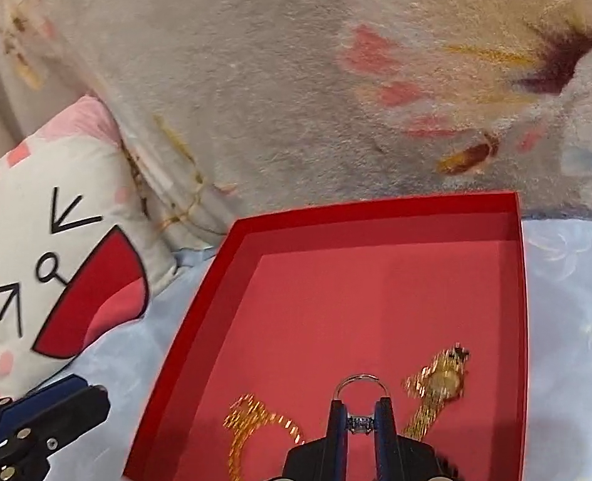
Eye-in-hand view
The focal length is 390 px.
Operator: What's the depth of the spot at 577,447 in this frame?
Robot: 5.8 in
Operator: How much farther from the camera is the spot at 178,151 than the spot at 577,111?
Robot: 9.4 in
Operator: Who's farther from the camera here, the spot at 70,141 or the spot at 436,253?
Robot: the spot at 70,141
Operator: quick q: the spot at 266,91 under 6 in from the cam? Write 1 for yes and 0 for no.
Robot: 0
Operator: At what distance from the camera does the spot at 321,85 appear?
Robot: 10.8 in
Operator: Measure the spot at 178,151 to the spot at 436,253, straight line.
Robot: 11.7 in
